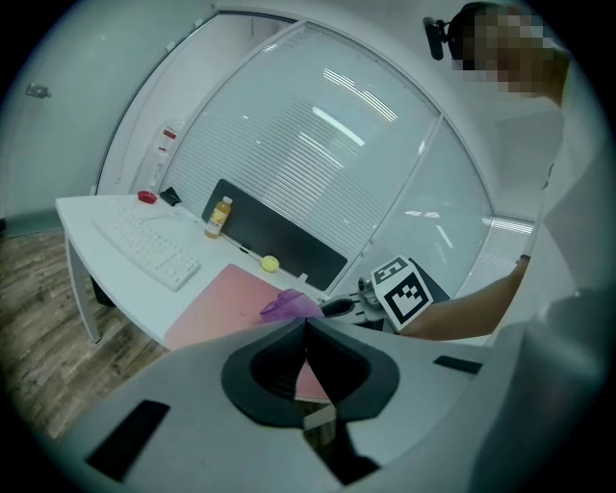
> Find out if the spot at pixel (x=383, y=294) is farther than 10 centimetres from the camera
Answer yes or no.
yes
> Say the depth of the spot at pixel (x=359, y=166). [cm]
About 70.0 centimetres.
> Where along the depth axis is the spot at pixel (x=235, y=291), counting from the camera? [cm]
42.0 centimetres from the camera.
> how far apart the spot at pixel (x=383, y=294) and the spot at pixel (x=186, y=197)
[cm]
95.1 centimetres or so.
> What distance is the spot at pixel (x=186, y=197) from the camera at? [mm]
Its depth is about 647 millimetres.
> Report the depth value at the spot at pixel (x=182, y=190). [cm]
About 63.5 centimetres from the camera.
